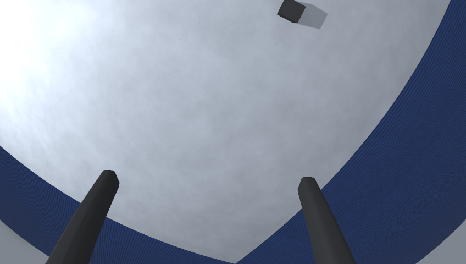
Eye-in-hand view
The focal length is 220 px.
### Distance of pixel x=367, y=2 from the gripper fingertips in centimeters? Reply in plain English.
About 36.4 cm from pixel x=367, y=2.

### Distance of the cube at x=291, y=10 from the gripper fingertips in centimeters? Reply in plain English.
About 25.8 cm from the cube at x=291, y=10.

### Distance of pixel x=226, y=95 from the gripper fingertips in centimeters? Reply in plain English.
About 25.3 cm from pixel x=226, y=95.

